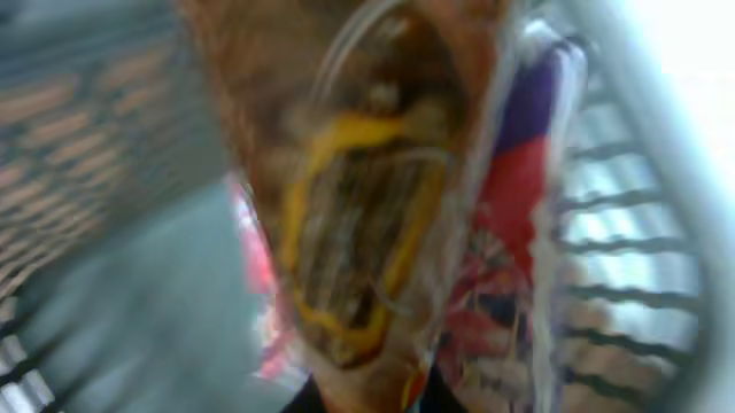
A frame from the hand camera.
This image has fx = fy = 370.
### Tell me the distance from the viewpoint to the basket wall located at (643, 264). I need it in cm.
24.6 cm.

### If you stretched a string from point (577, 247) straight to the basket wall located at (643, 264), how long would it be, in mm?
42 mm.

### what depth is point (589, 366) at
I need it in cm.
24.1 cm.

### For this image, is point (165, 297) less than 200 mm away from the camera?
No.

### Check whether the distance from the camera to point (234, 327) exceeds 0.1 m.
Yes.

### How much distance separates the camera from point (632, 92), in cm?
22.2 cm.

